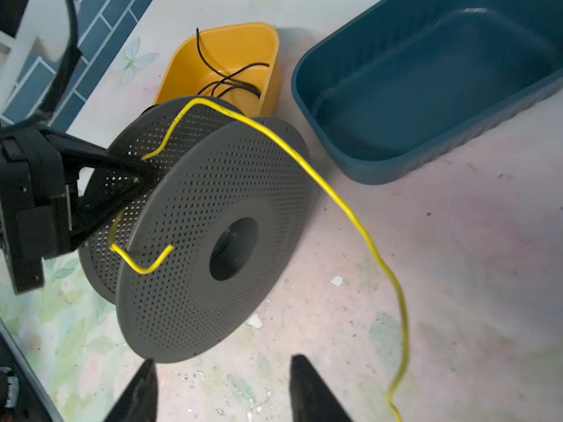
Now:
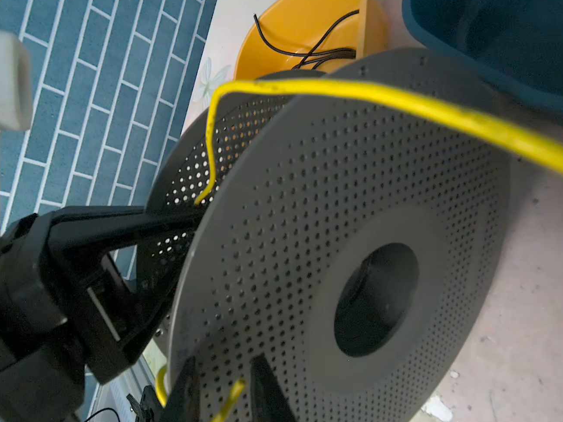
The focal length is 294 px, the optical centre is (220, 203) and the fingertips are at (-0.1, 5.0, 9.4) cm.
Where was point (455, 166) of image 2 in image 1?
[290, 187]
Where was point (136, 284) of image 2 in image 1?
[82, 199]
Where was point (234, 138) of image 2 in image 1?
[190, 128]
